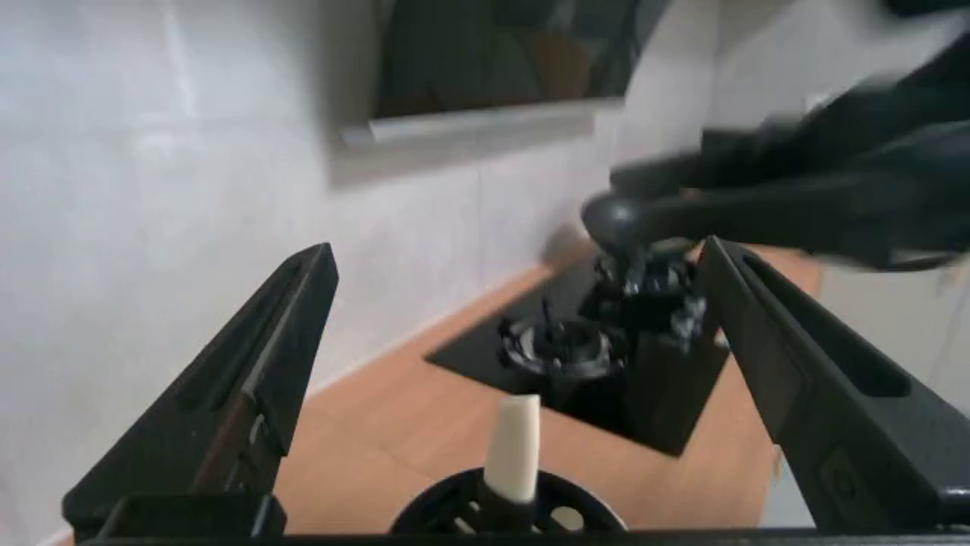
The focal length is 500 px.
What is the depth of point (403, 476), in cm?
59.9
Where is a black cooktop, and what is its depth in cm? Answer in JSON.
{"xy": [634, 387], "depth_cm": 79.2}
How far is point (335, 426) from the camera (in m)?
0.686
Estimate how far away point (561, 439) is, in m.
0.668
